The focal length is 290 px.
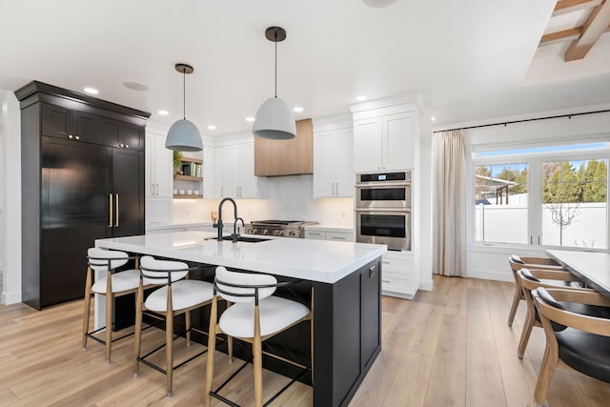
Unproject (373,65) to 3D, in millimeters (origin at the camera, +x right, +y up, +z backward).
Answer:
(696, 1411, -2988)

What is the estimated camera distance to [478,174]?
5.16 m

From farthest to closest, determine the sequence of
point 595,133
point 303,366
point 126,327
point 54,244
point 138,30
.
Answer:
point 595,133
point 54,244
point 126,327
point 138,30
point 303,366

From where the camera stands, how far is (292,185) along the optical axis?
5.66 m

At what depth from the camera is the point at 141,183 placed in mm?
4508

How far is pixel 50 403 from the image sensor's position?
186cm

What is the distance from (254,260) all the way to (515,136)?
195 inches

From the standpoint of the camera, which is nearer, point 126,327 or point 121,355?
point 121,355

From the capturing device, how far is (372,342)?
232 cm

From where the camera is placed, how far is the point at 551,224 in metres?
4.58

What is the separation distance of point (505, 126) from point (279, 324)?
16.3 feet

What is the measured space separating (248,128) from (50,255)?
3489 mm

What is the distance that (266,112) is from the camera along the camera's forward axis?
2355mm

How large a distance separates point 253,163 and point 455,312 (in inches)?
162

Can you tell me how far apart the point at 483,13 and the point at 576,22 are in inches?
62.2

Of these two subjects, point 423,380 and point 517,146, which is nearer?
point 423,380

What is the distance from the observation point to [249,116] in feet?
15.8

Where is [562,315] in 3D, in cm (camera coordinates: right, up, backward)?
(137, -60, -156)

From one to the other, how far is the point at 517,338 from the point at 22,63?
554 cm

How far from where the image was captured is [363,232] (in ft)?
13.7

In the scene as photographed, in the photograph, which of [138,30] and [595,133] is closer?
[138,30]

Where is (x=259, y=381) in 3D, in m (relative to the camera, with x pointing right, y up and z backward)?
(-0.24, -0.93, -1.54)

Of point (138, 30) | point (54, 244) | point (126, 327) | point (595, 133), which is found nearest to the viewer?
point (138, 30)
